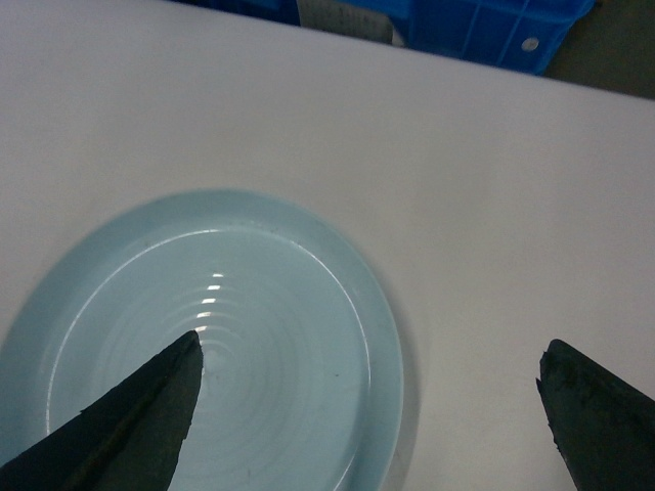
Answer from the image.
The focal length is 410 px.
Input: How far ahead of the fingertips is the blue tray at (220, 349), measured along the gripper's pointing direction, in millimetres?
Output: 73 mm forward.
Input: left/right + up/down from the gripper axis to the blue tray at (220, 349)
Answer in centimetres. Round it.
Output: Go 6 cm left and 7 cm down.
